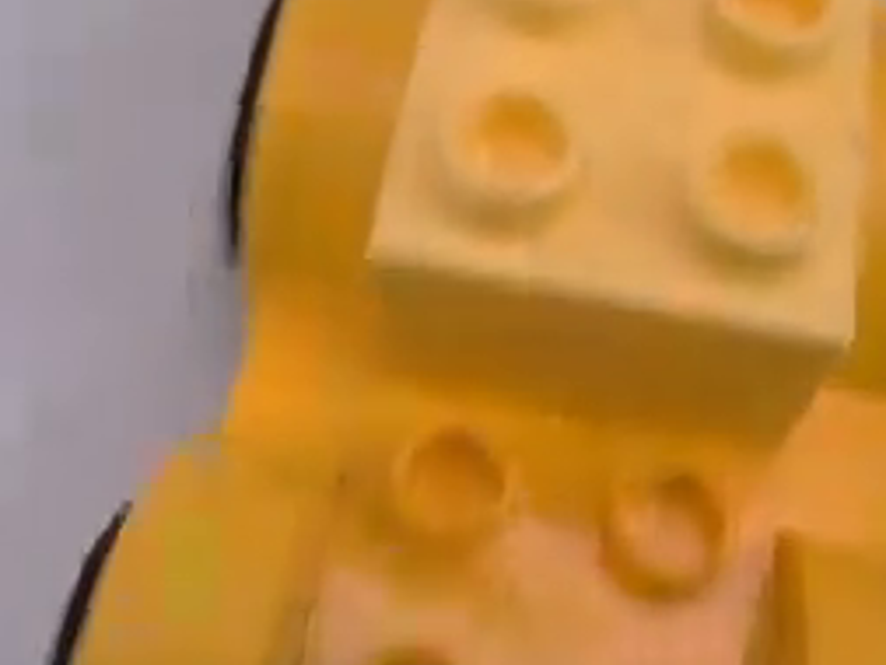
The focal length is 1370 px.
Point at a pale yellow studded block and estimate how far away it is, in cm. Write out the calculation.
Location: (621, 201)
Endpoints: (403, 108), (867, 174)
Size in pixels = √((867 - 403)² + (174 - 108)²) = 469 px
Real size ≈ 3.2 cm
Distance = focal length × real size / size in pixels = 1370 × 3.2 / 469 = 9.3 cm
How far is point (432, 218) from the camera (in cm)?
8.9
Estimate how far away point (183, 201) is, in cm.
13.0
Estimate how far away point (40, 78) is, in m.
0.134
